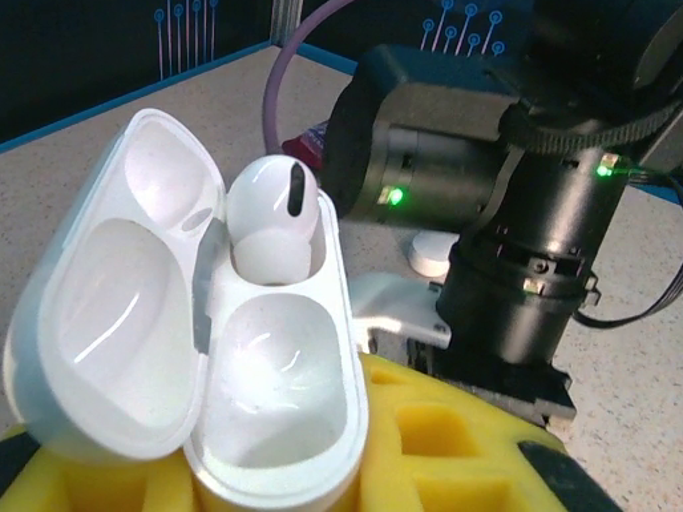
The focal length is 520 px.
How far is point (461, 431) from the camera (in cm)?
6.7
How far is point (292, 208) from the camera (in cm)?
8.4
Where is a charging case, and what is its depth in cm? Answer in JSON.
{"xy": [145, 353], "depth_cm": 6.2}
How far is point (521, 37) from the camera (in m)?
0.72
